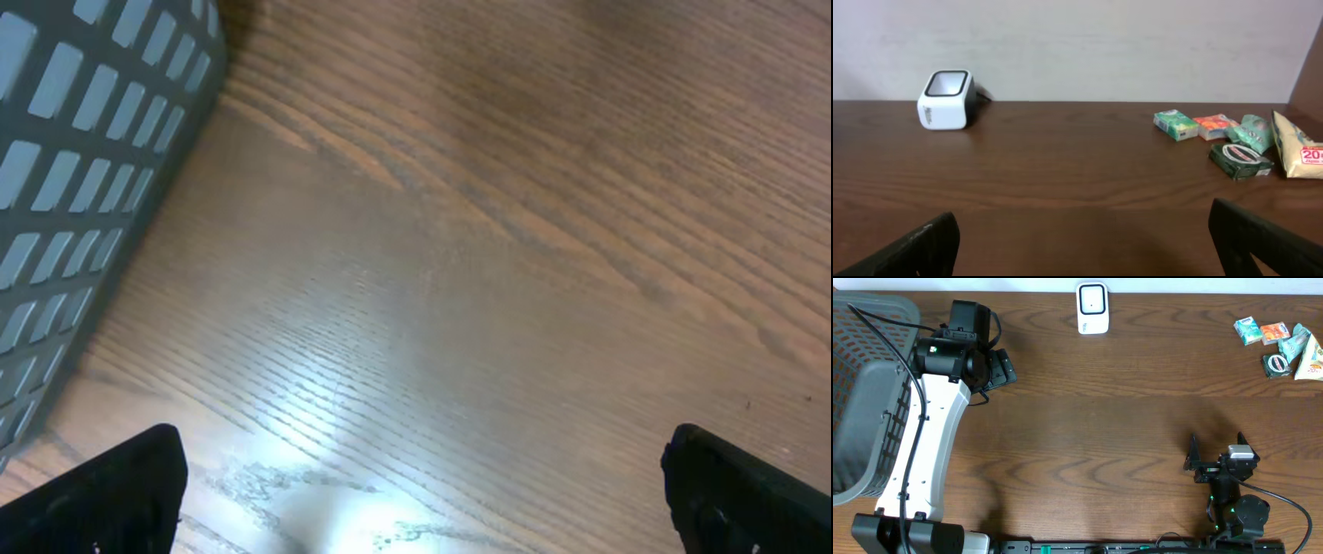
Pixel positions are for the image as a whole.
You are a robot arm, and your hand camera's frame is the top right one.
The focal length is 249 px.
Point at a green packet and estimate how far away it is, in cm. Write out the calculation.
Location: (1175, 125)
Edge pixels: (1157, 112), (1193, 136)
Size in the image = √((1193 - 1157)² + (136 - 112)²) = 43 px
Physical size ≈ 8.1 cm
Distance = focal length × physical size / size in the image = 249 × 8.1 / 43 = 46.9 cm
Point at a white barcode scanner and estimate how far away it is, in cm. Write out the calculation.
Location: (946, 99)
Edge pixels: (919, 100), (976, 100)
Size in the image = 976 - 919 = 57 px
Physical size ≈ 11.0 cm
Distance = focal length × physical size / size in the image = 249 × 11.0 / 57 = 48.1 cm
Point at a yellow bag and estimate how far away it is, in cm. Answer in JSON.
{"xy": [1300, 146], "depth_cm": 37.2}
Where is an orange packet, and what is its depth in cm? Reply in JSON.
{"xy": [1213, 126], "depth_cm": 46.7}
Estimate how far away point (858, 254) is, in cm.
26.5
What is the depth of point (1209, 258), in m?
0.264
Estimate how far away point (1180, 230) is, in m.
0.295
